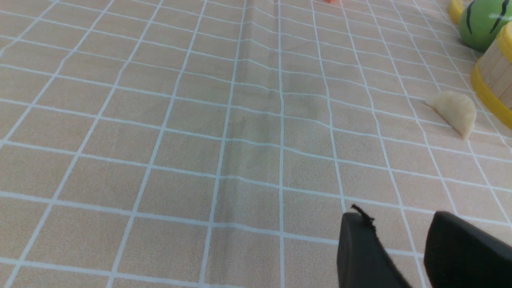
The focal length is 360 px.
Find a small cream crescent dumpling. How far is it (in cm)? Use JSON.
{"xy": [453, 112], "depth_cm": 38.7}
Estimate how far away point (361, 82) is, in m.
0.415
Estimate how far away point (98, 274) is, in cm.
19.4
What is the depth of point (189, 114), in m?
0.304
